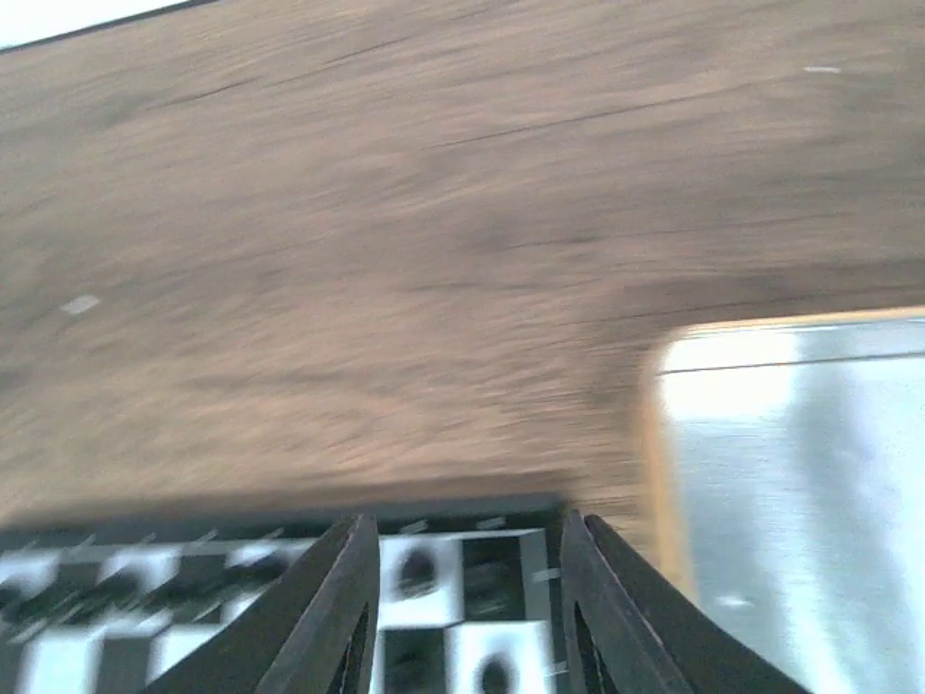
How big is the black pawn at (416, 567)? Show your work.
Physical span ≈ 1.8 cm
Endpoints: (416, 548), (416, 596)
Apparent span = 596 - 548 = 48 px
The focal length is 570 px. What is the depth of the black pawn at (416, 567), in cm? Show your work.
Distance from the camera = focal length × physical span / apparent span = 570 × 1.8 / 48 = 21.4 cm
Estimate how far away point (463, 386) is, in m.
0.264
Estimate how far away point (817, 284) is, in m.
0.245
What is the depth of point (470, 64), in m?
0.335
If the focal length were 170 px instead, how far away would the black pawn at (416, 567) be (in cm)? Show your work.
Distance from the camera = focal length × physical span / apparent span = 170 × 1.8 / 48 = 6.4 cm
